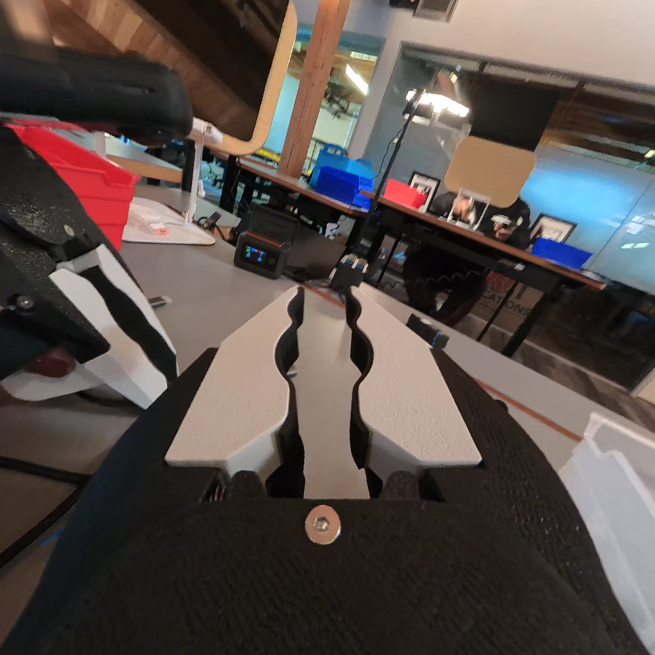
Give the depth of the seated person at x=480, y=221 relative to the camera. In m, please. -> It's roughly 1.459 metres from the lens.
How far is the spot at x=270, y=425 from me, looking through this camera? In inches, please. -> I'd estimate 2.8 inches.
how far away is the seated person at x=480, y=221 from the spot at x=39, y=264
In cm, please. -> They're about 166.7 centimetres apart.
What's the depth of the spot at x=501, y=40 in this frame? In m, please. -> Approximately 2.821 metres.
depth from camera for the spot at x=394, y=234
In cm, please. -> I'd say 218.5 centimetres.
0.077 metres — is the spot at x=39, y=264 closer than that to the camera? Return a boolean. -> False
